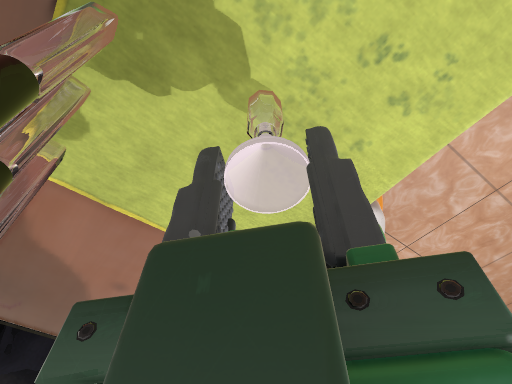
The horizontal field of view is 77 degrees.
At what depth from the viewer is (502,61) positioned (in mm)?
192

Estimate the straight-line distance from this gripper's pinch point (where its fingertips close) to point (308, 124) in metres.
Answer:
0.074

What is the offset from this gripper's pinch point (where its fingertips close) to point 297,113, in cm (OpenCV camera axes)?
(2.2, -3.7, 5.6)

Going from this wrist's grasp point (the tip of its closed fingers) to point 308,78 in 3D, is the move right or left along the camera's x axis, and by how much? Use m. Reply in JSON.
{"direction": "right", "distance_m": 0.027}

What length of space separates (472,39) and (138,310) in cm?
22.2

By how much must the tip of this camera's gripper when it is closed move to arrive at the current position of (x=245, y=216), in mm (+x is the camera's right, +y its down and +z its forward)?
(-14, 35, 114)

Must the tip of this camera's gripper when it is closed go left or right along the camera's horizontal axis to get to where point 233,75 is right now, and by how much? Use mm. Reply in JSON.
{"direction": "left", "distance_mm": 19}

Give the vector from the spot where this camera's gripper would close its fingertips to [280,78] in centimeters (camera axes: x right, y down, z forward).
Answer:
(1.0, -5.5, 4.1)

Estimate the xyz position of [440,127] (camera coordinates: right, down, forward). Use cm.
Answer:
(12.5, -4.4, 21.9)

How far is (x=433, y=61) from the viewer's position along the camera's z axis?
192mm

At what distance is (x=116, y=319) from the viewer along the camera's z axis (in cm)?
7.5

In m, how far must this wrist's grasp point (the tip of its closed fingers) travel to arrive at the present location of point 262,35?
0.078

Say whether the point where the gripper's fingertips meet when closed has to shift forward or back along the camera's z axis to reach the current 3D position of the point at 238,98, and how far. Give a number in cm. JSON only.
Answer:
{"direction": "forward", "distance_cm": 4.9}

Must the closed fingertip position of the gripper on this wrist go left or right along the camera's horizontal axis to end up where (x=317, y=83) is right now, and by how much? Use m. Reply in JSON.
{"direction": "right", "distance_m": 0.033}

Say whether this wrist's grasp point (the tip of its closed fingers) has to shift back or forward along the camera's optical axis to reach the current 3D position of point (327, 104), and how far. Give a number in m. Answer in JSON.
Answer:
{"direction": "forward", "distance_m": 0.052}

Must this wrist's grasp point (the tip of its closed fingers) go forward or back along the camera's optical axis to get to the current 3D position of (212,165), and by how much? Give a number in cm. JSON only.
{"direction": "back", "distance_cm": 1.9}

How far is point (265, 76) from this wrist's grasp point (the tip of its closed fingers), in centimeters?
6.9

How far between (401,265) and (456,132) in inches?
7.58

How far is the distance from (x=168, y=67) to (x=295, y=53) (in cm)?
7.6

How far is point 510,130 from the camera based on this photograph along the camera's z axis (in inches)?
41.64
